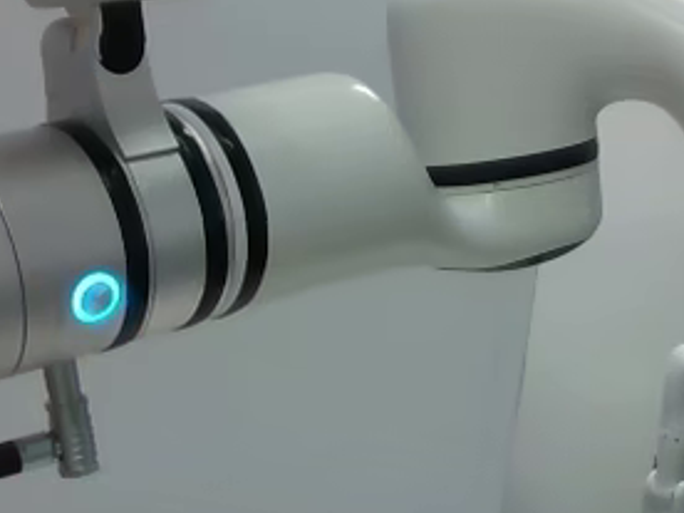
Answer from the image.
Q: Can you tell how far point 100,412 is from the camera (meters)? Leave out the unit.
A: 0.888
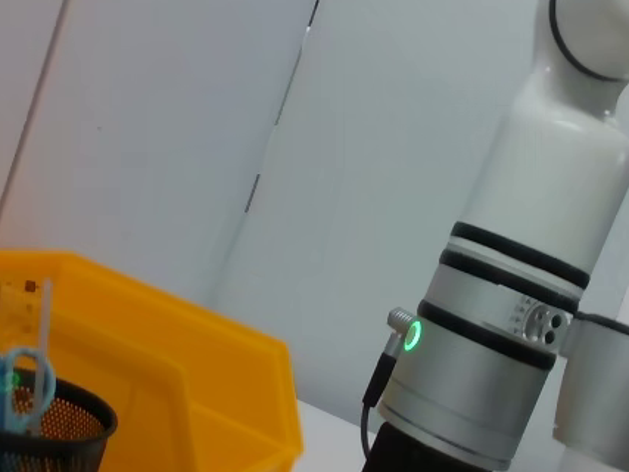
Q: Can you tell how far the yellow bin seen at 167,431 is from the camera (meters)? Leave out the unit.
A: 0.467
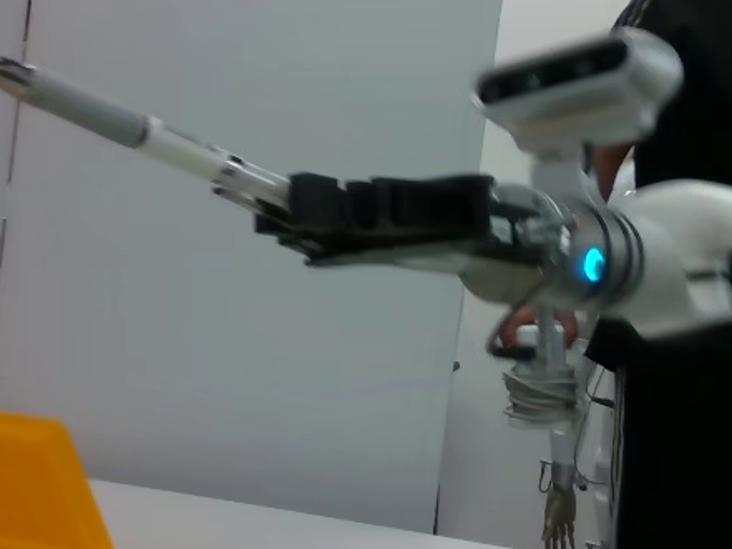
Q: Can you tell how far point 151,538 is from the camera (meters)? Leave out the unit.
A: 0.716
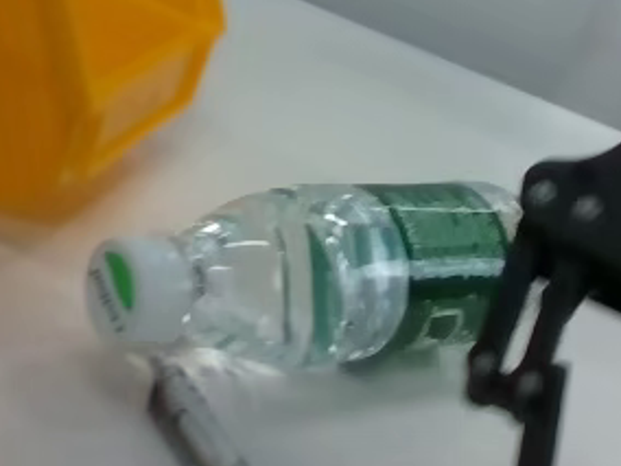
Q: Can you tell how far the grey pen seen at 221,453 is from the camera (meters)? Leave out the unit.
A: 0.378
